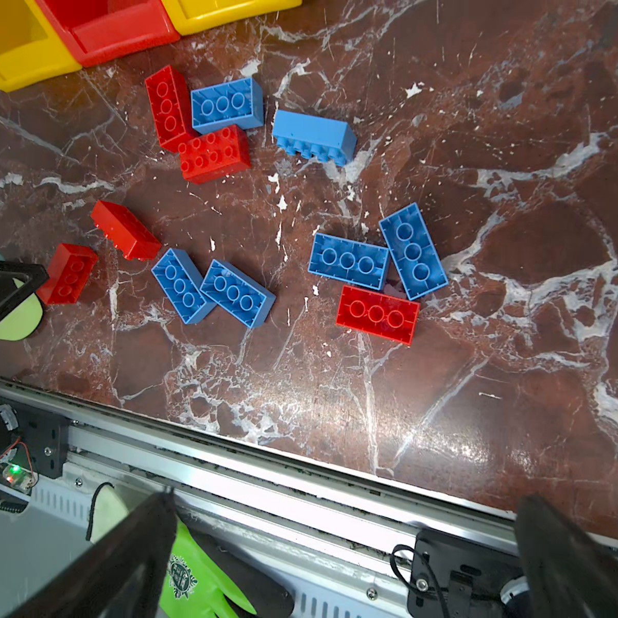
Prompt: Would shifting the gripper to the left, as the camera sees it, shrink its sideways misalignment with the blue brick at <402, 228>?
Response: No

Prompt: In which direction, left or right, would the blue brick at <402, 228> travel across the frame if it were taken away from the middle?
Response: Right

Prompt: To come at the red lego at <385, 316> from its side facing away from the gripper, should you approach it from its right or left, in the camera's view?
Response: Right

